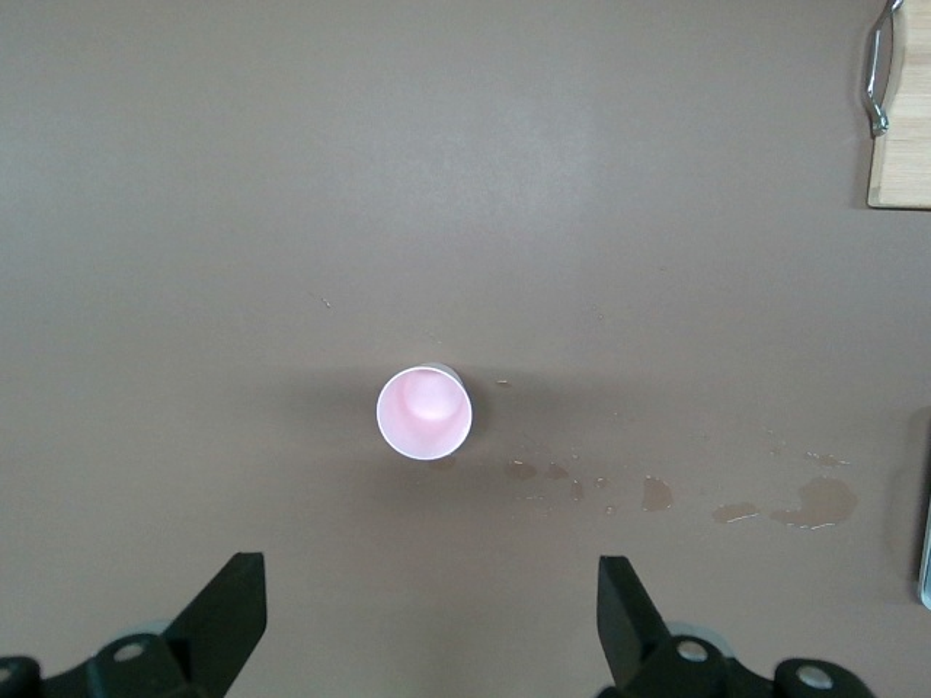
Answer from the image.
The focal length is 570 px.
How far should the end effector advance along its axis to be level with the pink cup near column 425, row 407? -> 35.9 centimeters
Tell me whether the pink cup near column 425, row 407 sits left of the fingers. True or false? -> true
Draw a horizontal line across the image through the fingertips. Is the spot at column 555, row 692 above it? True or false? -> false
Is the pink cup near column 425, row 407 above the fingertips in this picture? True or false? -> true
